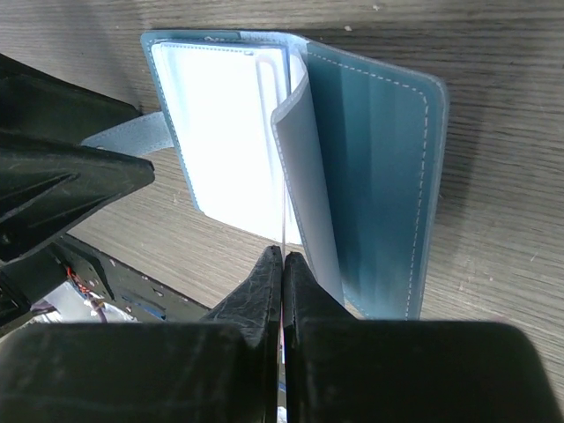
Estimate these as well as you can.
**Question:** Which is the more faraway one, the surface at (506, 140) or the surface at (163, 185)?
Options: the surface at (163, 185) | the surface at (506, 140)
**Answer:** the surface at (163, 185)

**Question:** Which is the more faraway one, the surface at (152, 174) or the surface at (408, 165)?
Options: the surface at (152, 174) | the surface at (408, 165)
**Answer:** the surface at (152, 174)

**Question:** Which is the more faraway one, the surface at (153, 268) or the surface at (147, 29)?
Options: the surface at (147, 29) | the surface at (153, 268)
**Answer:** the surface at (153, 268)

